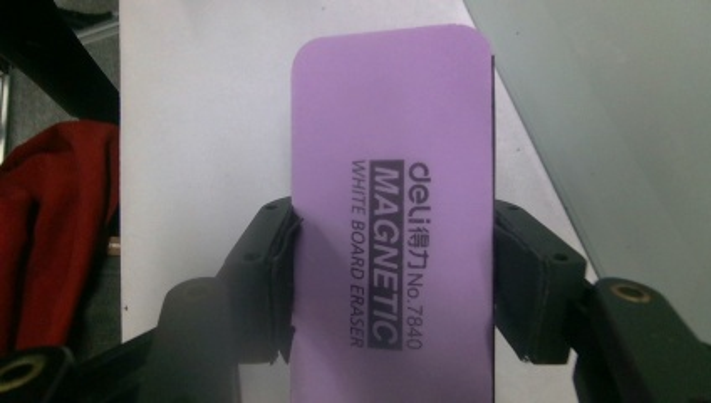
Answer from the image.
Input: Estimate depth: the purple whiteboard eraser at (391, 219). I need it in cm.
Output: 8.7 cm.
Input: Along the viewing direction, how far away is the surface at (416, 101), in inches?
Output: 3.4 in.
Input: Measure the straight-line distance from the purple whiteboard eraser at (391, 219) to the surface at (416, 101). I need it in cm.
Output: 2.8 cm.
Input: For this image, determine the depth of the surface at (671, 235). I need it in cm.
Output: 11.1 cm.
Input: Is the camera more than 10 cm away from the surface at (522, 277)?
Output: Nope.
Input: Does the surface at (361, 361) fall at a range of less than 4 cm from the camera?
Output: Nope.
